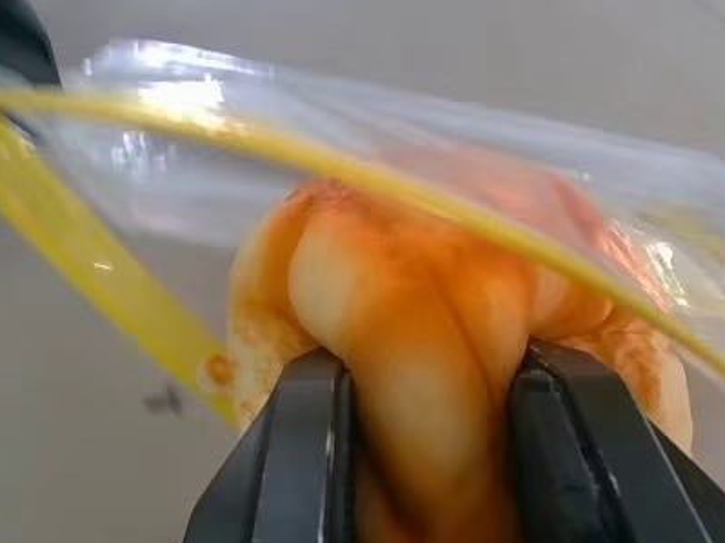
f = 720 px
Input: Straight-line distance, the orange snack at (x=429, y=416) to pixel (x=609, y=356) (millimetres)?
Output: around 31 mm
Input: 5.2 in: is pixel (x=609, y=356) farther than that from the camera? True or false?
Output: false
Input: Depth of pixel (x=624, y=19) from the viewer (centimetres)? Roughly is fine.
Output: around 25 cm
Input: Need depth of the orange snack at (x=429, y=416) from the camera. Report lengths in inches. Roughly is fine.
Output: around 3 in
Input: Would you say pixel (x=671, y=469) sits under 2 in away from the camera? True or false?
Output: false
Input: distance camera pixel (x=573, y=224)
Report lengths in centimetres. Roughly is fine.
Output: around 10 cm
